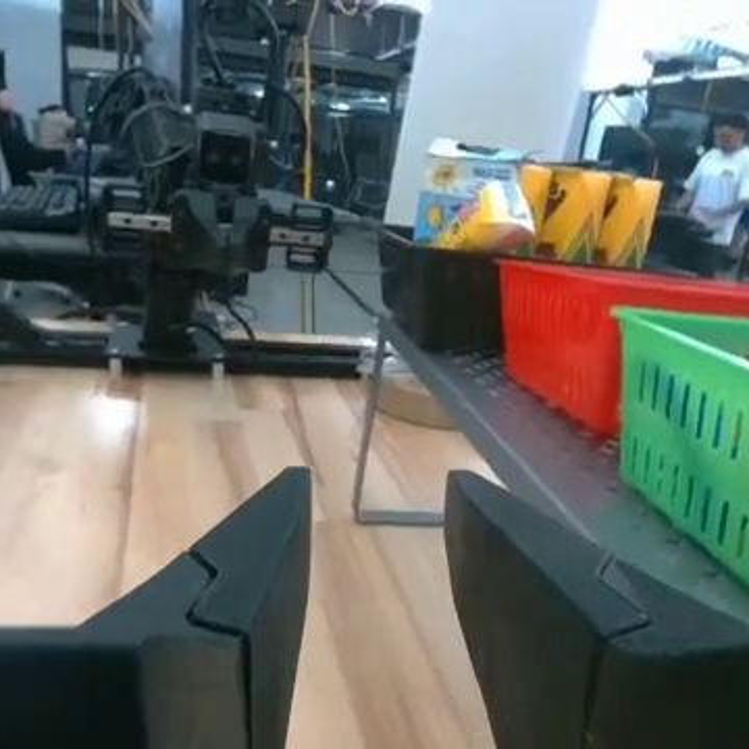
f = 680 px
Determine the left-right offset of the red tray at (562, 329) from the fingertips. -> right: 8.9 centimetres
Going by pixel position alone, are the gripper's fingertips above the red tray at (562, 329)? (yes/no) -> no
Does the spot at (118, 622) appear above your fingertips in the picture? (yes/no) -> no
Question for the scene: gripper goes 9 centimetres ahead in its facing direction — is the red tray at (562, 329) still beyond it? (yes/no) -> yes
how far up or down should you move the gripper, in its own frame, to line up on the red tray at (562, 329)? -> down: 2.4 centimetres
